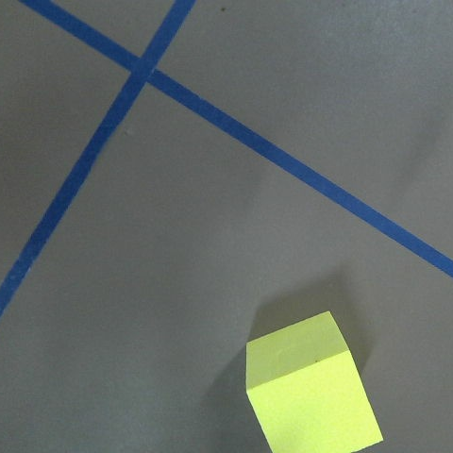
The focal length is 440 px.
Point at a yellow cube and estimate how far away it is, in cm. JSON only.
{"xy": [306, 394], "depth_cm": 23.7}
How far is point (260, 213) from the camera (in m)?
0.283
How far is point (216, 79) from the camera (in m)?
0.267
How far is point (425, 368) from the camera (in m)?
0.313
